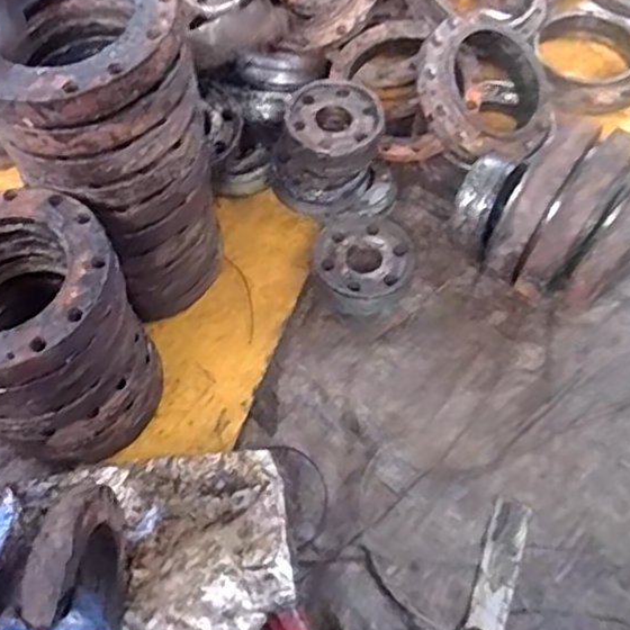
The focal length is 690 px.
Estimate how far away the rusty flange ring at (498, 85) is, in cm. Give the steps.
Edges: (471, 14), (471, 164)
Actual size ~ 19.8 cm
Size in the image = 164 - 14 = 150 px
Distance from the camera = focal length * actual size / size in the image = 690 * 19.8 / 150 = 91.1 cm
